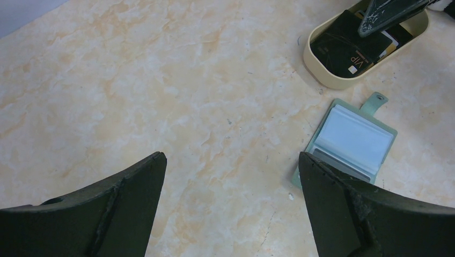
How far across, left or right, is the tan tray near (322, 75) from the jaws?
Right by 13.7 centimetres
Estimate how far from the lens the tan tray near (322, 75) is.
35.0 centimetres
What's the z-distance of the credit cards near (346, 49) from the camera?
35.7 centimetres
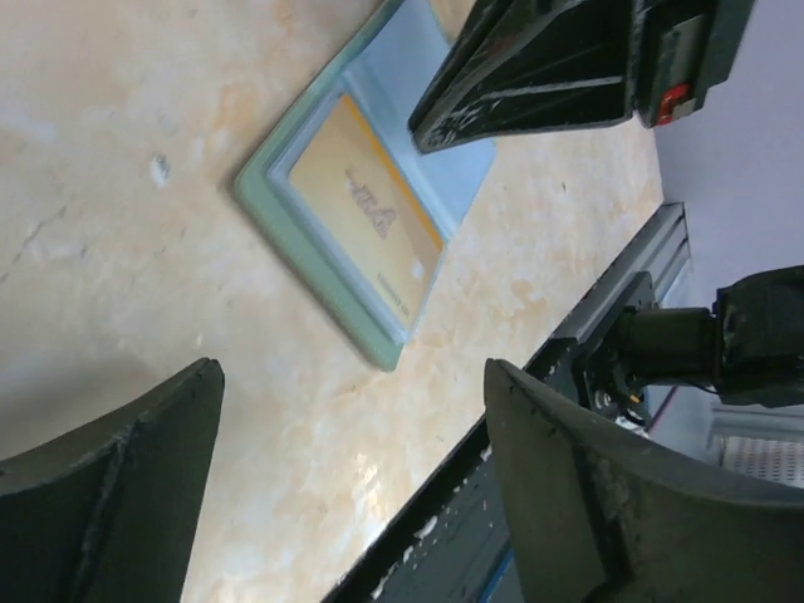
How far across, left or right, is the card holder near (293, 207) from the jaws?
Left by 2.0 centimetres
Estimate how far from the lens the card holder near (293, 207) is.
18.9 centimetres
